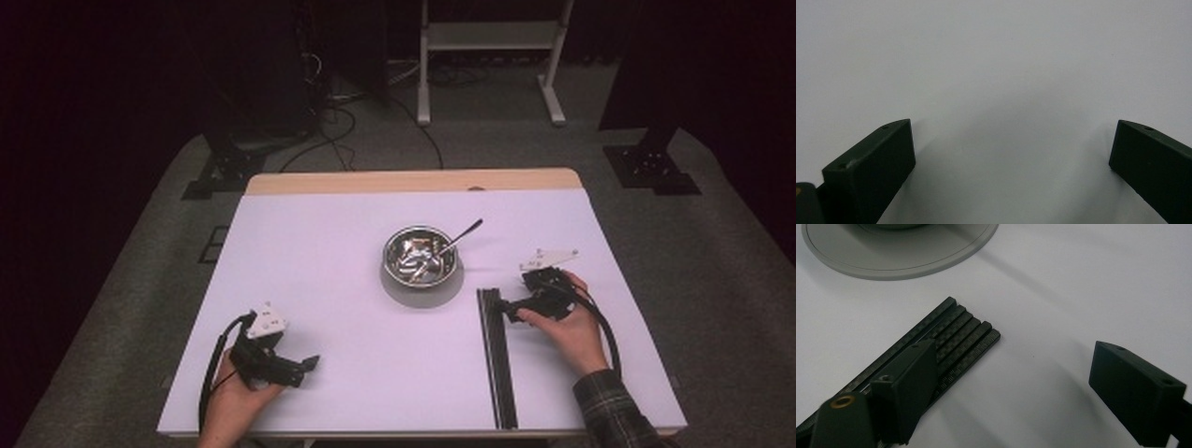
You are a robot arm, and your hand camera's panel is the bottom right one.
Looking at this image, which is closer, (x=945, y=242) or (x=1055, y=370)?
(x=1055, y=370)

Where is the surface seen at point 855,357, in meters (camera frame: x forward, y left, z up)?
(0.115, 0.079, -0.012)

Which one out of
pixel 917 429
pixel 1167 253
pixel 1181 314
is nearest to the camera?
pixel 917 429

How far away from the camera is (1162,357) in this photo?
11.8 cm

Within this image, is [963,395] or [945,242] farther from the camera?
[945,242]

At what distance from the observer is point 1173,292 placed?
14.0cm

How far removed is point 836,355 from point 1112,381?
0.461ft

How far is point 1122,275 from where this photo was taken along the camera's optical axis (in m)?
0.146

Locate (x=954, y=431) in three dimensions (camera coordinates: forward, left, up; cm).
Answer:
(9.8, 1.9, -4.6)

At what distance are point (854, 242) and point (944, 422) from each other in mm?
146

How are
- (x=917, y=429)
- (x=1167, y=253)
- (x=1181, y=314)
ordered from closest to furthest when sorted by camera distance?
1. (x=917, y=429)
2. (x=1181, y=314)
3. (x=1167, y=253)

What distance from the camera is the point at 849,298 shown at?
0.436 feet

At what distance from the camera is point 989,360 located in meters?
0.115

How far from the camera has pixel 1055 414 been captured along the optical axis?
10.3 centimetres

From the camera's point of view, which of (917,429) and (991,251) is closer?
(917,429)

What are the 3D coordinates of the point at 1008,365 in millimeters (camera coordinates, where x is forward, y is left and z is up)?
(114, -9, -16)

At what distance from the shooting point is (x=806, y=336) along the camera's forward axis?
0.120 meters

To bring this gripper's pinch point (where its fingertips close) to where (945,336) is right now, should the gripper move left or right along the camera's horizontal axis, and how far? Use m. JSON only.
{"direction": "left", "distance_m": 0.036}

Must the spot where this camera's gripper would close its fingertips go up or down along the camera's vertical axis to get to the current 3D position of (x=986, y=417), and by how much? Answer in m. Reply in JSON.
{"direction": "down", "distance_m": 0.032}

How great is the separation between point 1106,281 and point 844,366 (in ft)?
0.576

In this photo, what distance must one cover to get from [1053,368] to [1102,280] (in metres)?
0.079

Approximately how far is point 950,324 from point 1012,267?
0.064 metres

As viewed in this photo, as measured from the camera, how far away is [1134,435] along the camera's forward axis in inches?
2.70

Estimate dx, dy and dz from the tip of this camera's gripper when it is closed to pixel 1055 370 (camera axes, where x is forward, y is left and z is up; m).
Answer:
(0.001, -0.026, -0.010)

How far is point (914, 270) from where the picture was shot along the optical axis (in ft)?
0.459

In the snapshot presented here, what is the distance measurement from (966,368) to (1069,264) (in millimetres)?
108

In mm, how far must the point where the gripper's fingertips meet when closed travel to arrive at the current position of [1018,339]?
13
